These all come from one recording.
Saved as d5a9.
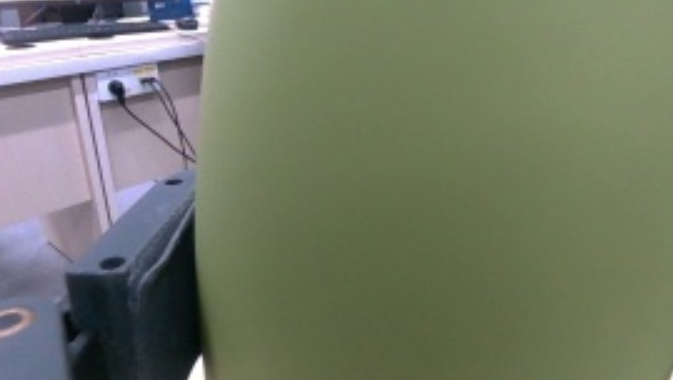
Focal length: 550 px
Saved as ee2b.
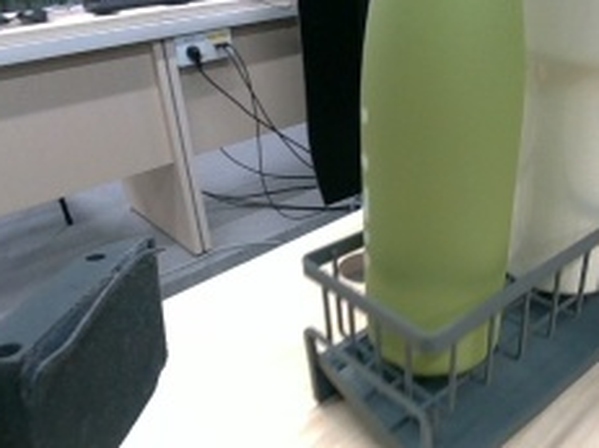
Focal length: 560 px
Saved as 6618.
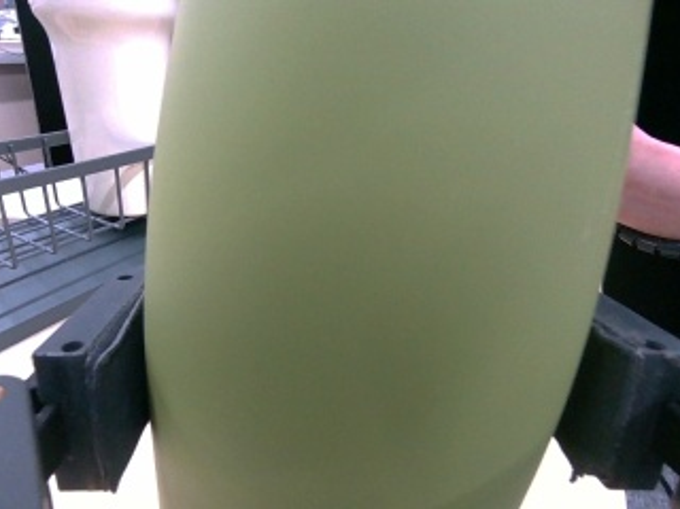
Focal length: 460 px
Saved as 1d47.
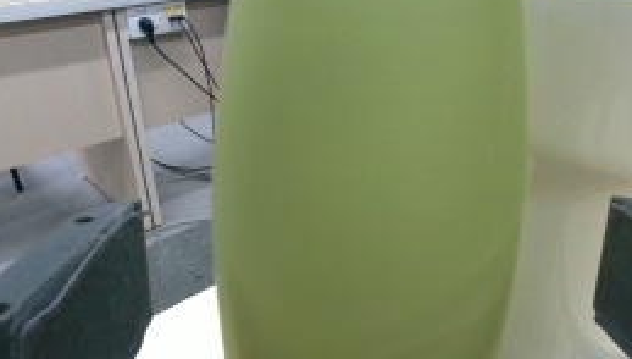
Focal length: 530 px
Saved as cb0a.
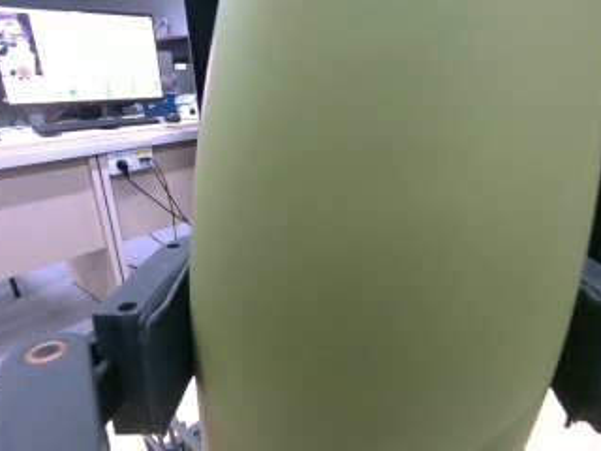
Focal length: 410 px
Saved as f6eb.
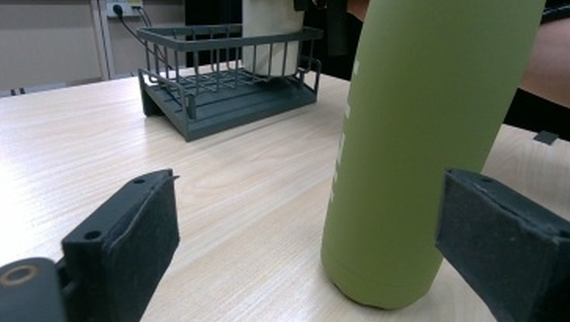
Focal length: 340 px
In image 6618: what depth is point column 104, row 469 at 68 millimetres
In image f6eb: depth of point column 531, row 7 120 millimetres
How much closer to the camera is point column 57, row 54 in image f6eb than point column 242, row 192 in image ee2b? 745 millimetres
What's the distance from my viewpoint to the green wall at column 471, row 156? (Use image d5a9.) 53 millimetres
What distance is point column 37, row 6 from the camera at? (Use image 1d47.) 1236 millimetres
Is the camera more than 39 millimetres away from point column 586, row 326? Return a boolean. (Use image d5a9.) true
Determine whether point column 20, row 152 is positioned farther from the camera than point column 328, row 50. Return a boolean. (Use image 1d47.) true
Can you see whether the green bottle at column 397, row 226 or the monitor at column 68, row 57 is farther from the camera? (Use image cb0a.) the monitor
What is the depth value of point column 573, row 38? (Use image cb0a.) 49 millimetres
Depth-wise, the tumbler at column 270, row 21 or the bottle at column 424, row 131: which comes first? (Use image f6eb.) the bottle
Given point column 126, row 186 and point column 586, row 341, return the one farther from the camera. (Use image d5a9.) point column 126, row 186
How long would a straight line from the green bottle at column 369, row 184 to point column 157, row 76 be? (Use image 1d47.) 1532 millimetres
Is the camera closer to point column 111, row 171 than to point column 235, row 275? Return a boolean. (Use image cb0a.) false
